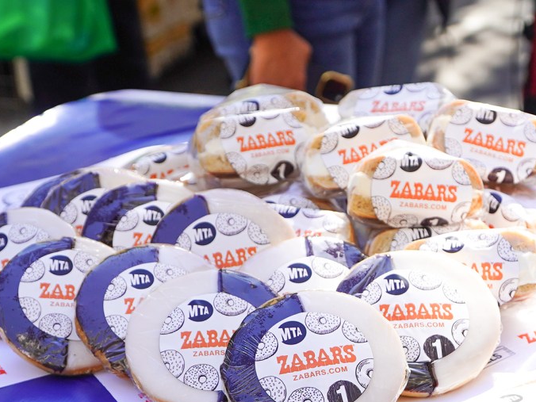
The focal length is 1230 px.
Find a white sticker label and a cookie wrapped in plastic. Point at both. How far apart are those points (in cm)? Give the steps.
White sticker label: pixel (314, 362), depth ≈ 66.5 cm
Cookie wrapped in plastic: pixel (314, 370), depth ≈ 66.4 cm
Gap in the image plane ≈ 0.4 cm
Depth gap = 66.5 - 66.4 = 0.1 cm
Total distance = √(gap in the image plane² + depth gap²) = √(0.4² + 0.1²) = 0.4 cm
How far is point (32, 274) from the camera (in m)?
0.763
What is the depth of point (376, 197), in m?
0.819
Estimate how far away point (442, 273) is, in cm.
74.3
